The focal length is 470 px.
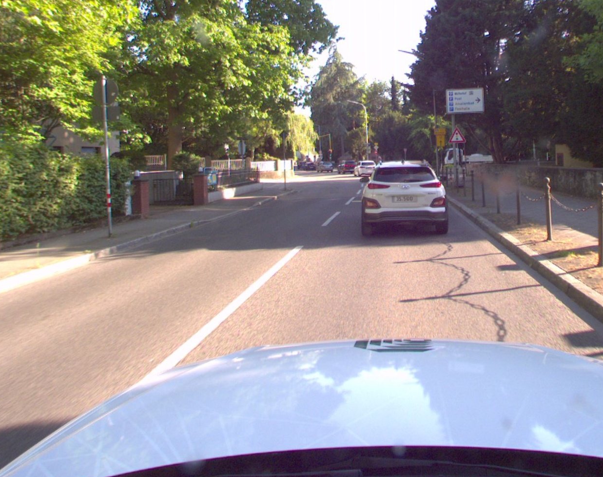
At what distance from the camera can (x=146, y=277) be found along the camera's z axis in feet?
24.6

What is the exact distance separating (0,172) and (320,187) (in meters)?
20.8

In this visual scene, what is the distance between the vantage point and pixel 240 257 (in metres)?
8.43

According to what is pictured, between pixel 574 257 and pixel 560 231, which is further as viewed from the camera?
pixel 560 231

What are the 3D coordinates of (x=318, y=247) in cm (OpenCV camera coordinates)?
(37, 14, 876)

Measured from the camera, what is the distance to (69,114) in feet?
42.0

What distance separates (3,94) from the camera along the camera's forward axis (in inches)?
531

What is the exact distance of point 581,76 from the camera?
17.2 m

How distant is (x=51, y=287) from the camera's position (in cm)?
749

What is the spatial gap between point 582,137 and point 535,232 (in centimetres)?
1299

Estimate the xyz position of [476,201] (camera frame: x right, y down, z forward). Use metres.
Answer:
(5.80, -1.14, 14.89)

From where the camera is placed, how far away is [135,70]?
20892mm

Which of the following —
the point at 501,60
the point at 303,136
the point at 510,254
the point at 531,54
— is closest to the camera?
the point at 510,254

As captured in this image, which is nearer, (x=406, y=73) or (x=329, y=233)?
(x=329, y=233)

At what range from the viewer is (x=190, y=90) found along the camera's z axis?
22169 mm

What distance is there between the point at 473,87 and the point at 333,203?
1488cm

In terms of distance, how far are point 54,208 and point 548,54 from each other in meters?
21.0

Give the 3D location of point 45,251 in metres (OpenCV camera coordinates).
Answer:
(-4.66, 0.14, 10.05)

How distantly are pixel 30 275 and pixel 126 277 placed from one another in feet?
5.68

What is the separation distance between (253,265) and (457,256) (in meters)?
3.13

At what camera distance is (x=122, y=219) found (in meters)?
14.2

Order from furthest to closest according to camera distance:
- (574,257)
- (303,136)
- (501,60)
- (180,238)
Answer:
(303,136) > (501,60) > (180,238) > (574,257)

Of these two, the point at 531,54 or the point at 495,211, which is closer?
the point at 495,211
